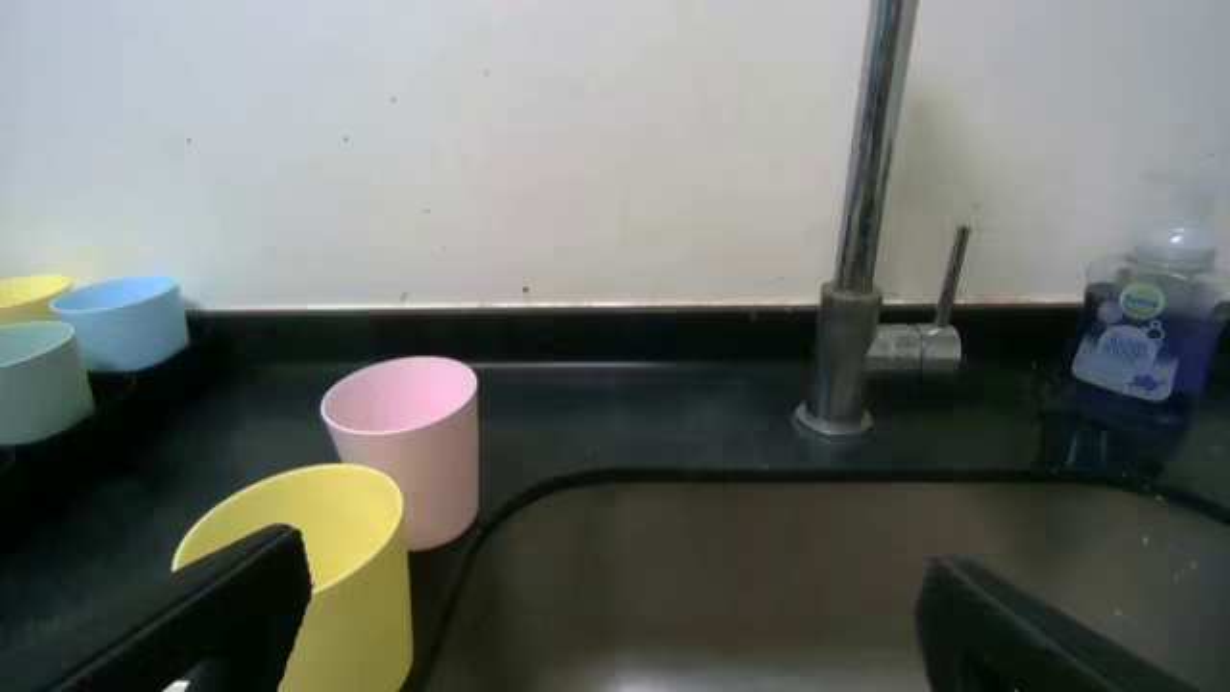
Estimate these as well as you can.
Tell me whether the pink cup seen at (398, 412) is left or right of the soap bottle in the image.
Left.

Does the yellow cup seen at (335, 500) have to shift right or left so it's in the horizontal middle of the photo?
Right.

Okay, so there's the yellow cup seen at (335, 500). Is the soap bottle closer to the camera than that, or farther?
Farther.

